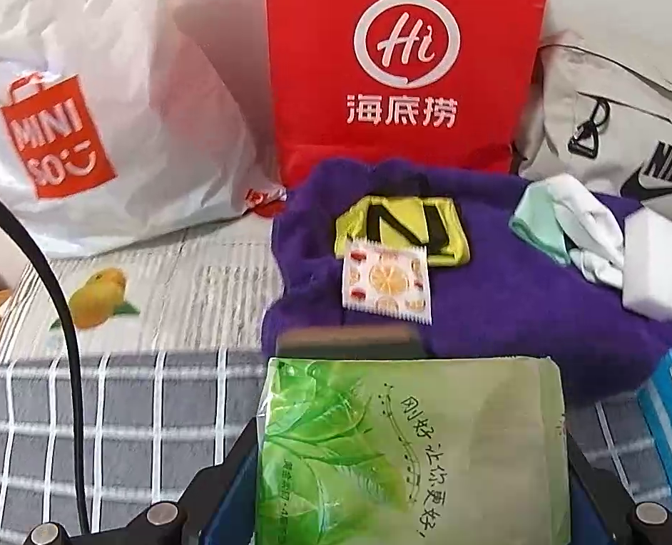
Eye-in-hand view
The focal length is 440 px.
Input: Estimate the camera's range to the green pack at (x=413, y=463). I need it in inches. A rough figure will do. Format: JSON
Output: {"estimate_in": 3}
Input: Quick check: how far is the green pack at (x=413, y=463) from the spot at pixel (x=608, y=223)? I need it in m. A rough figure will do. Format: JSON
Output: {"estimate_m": 0.31}
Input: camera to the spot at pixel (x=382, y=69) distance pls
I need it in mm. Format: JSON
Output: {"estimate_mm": 336}
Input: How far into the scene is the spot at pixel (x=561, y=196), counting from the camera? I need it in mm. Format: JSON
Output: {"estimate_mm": 323}
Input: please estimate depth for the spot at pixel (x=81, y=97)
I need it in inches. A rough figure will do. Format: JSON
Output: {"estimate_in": 10}
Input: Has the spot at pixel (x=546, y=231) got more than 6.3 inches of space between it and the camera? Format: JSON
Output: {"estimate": true}
